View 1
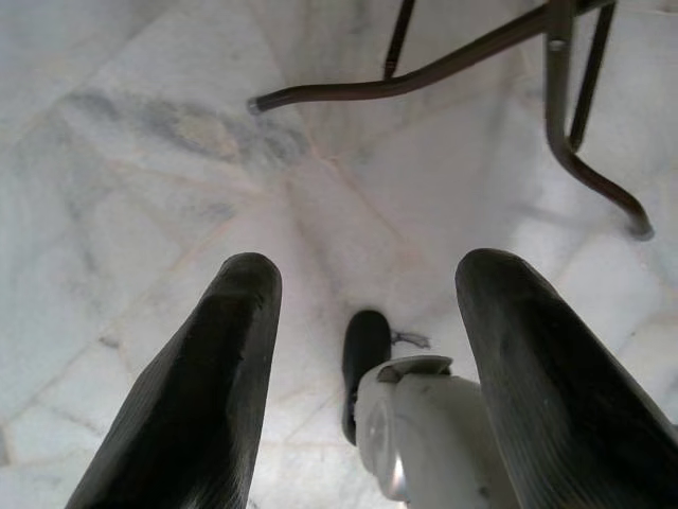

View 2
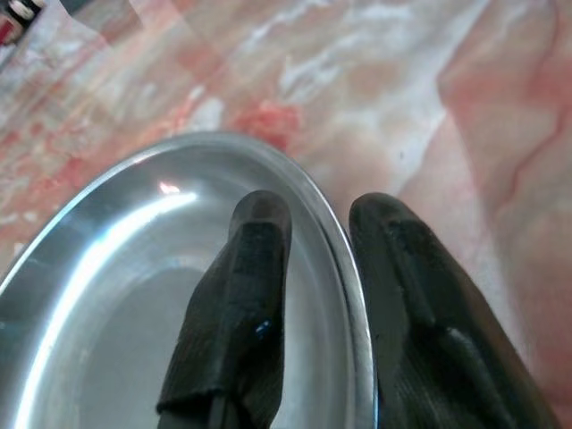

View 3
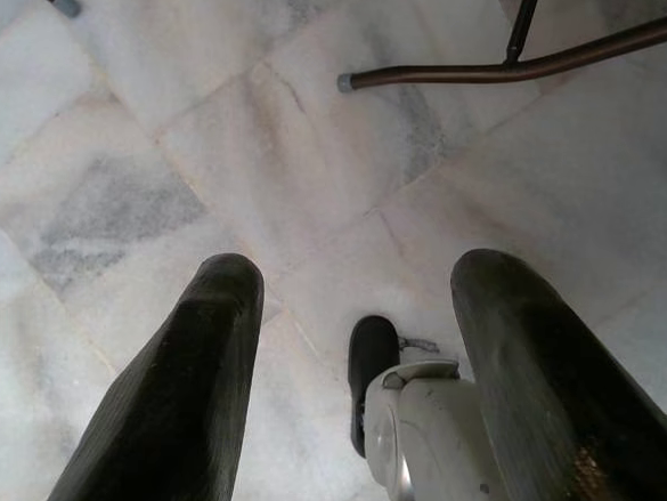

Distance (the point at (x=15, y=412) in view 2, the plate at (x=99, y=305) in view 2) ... 5.6 cm
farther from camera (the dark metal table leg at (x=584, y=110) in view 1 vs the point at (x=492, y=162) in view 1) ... the point at (x=492, y=162) in view 1
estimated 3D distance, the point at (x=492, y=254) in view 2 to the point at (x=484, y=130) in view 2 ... 5.1 cm
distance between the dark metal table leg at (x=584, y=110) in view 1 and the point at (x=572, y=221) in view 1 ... 18.2 cm
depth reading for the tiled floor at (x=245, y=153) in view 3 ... 66.1 cm
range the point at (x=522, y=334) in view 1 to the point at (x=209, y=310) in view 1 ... 5.2 cm
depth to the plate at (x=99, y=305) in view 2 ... 19.0 cm
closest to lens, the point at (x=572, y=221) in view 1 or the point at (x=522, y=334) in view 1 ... the point at (x=522, y=334) in view 1
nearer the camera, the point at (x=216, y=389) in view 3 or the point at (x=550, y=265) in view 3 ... the point at (x=216, y=389) in view 3
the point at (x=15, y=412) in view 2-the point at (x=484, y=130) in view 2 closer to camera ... the point at (x=484, y=130) in view 2
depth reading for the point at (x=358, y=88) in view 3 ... 64.7 cm
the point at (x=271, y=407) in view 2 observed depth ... 7.0 cm
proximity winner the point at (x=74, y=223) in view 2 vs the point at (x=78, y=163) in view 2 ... the point at (x=74, y=223) in view 2
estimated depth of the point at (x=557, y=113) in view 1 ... 42.6 cm
